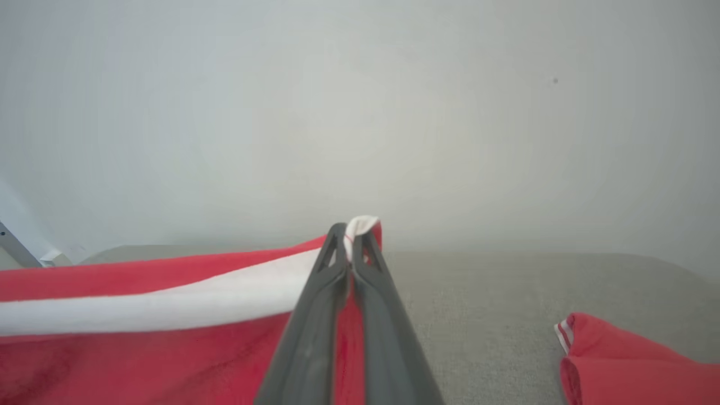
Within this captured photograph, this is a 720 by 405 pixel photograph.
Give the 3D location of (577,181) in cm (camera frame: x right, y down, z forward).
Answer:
(31.1, -2.9, 38.3)

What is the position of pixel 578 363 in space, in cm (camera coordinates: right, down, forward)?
(16.1, 11.8, 19.4)

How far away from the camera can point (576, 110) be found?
0.329 meters

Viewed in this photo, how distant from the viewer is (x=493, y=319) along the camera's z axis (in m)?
0.264

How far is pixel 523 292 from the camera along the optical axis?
289 mm

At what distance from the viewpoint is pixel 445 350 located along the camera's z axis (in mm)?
240

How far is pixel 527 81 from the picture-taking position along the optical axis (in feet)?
1.065

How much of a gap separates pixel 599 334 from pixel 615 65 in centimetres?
28.3

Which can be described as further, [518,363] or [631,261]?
[631,261]

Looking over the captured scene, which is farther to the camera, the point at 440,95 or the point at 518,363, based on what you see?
the point at 440,95

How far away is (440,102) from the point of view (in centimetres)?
35.6

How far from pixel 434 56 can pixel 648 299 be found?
0.357 meters

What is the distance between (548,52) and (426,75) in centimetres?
13.5

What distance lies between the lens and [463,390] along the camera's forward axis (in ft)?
0.706

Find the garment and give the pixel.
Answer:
[168,298]

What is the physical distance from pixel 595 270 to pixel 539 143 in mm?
169

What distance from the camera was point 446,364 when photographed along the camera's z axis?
230 millimetres
